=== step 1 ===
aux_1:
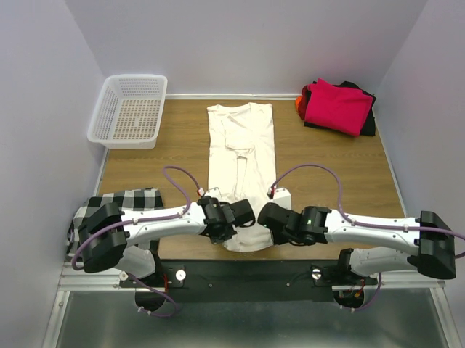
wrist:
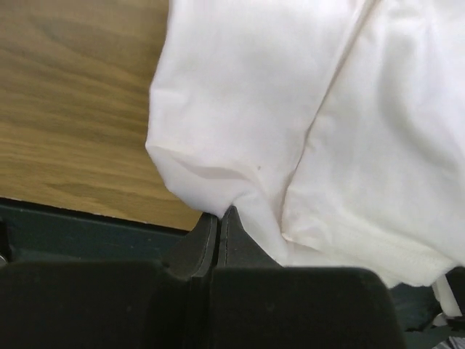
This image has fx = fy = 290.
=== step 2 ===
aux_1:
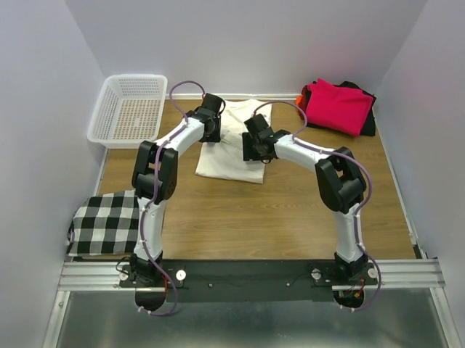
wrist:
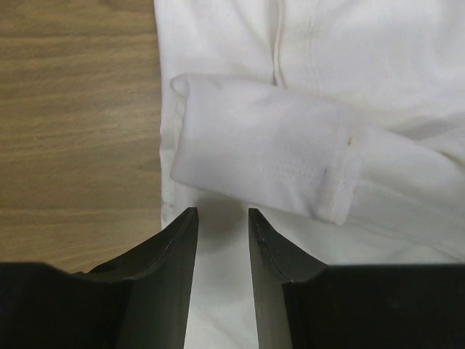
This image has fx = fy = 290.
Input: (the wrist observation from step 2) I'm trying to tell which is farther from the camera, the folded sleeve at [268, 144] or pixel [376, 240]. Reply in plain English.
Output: Pixel [376, 240].
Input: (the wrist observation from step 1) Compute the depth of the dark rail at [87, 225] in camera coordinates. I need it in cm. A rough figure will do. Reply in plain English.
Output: The camera is 20 cm from the dark rail at [87, 225].
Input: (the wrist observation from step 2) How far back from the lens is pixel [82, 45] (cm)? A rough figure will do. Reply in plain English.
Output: Depth: 16 cm.
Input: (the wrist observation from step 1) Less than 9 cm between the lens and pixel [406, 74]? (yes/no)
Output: No
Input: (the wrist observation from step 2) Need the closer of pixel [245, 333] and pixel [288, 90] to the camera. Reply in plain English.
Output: Looks like pixel [288, 90].
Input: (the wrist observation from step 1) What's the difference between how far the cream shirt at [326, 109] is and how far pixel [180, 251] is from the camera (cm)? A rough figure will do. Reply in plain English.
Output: 8 cm more distance.
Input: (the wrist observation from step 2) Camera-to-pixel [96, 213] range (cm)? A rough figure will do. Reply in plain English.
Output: Depth: 19 cm.
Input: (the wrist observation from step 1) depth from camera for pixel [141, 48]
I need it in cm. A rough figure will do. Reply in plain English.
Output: Its depth is about 14 cm.
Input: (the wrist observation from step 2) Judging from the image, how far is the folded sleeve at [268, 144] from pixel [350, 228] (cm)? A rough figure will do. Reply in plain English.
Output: Roughly 8 cm in a straight line.
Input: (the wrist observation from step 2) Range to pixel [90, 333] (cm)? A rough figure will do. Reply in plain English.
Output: Estimated at 5 cm.
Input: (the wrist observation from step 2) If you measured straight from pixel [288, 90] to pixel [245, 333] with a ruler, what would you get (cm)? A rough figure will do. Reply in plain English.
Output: About 16 cm.
